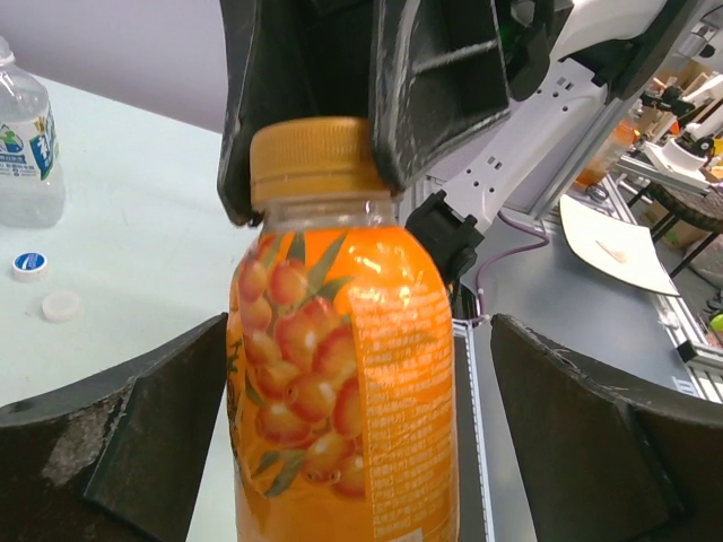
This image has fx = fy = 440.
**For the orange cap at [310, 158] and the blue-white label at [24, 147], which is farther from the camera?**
The blue-white label.

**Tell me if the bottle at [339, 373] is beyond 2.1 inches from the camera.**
Yes.

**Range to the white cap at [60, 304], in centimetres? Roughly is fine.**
About 44 centimetres.

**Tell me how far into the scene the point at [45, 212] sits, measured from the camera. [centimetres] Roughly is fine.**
About 49 centimetres.

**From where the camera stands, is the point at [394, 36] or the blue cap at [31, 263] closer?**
The point at [394, 36].

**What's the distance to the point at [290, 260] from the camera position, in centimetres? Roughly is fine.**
About 10 centimetres.

